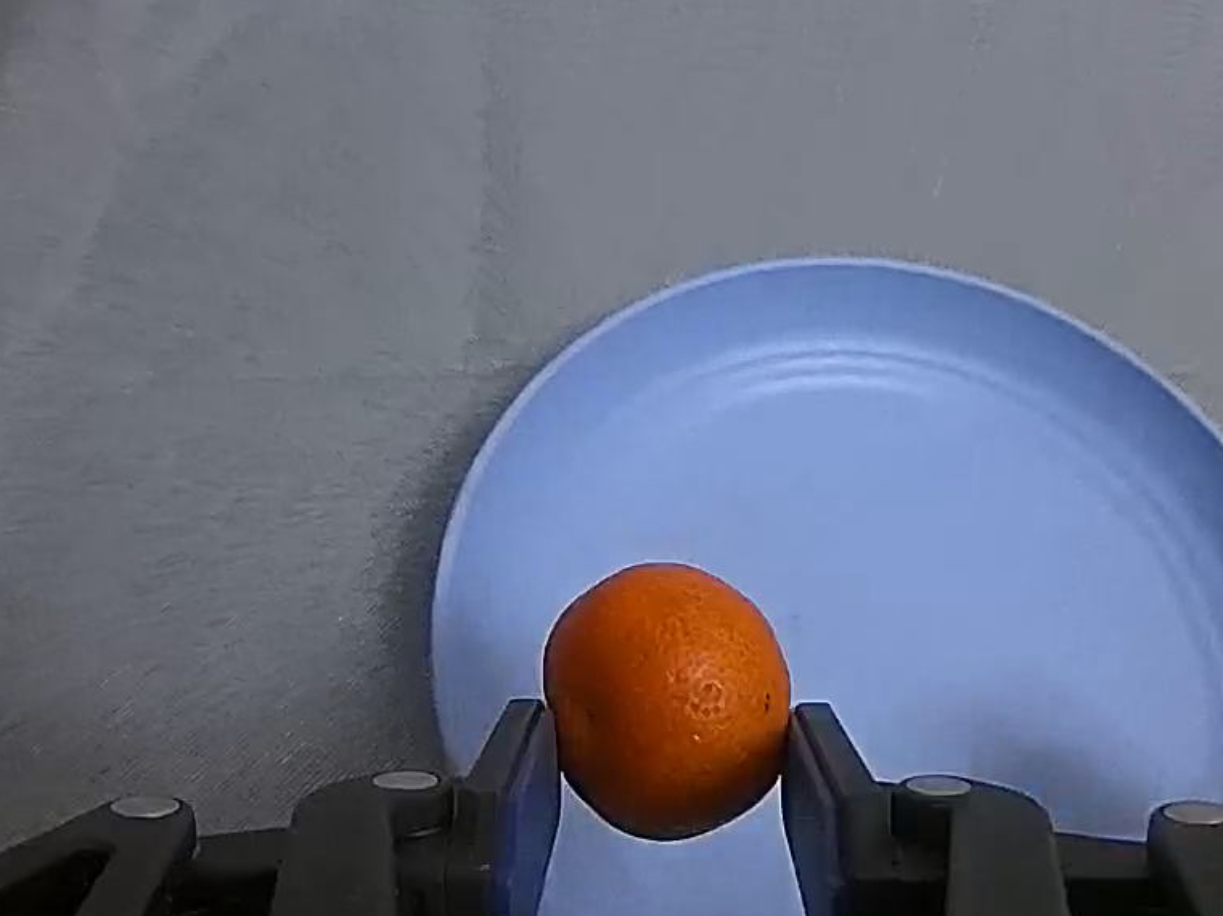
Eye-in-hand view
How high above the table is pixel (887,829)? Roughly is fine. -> ~13 cm.
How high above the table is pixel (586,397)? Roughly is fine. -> ~2 cm.
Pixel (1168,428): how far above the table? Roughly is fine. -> ~2 cm.
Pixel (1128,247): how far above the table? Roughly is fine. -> ~0 cm.
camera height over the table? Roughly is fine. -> ~23 cm.
